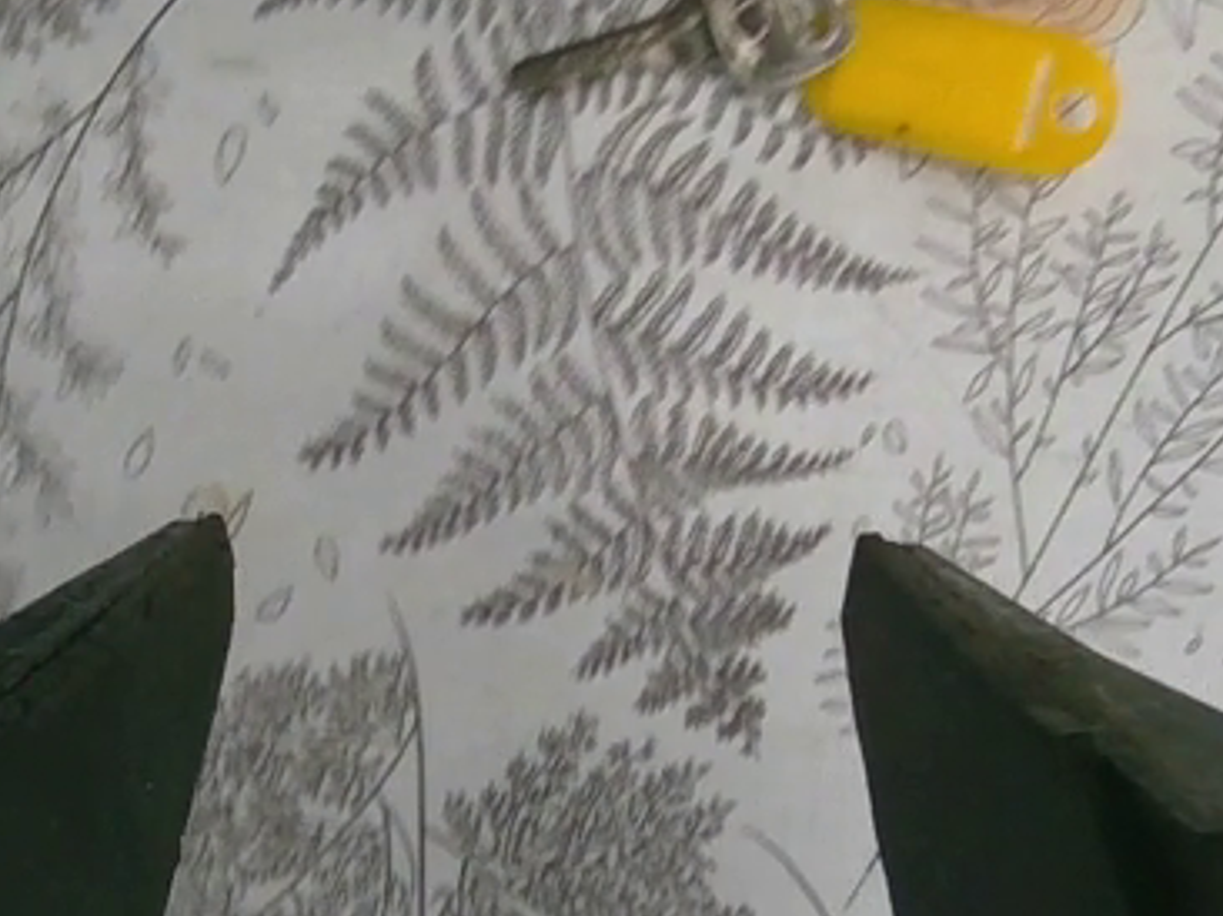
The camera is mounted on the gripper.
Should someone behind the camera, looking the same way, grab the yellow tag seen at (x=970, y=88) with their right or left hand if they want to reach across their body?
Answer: Left
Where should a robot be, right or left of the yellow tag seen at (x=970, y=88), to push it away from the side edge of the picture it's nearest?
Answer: Right
